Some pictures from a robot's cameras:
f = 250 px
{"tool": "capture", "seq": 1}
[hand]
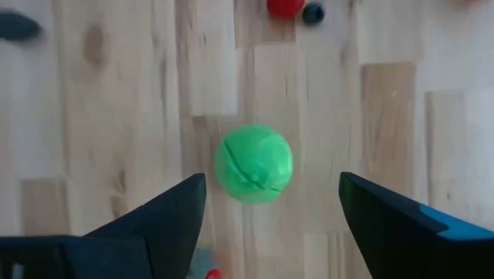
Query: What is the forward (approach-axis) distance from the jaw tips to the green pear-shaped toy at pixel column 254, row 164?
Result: About 2 cm
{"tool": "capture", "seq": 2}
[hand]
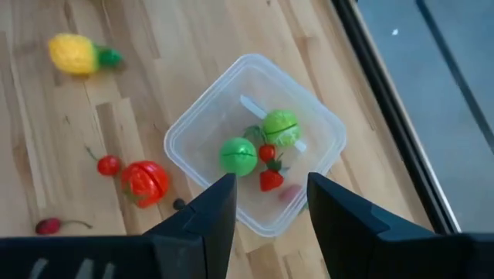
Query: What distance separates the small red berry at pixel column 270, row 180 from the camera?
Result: About 33 cm
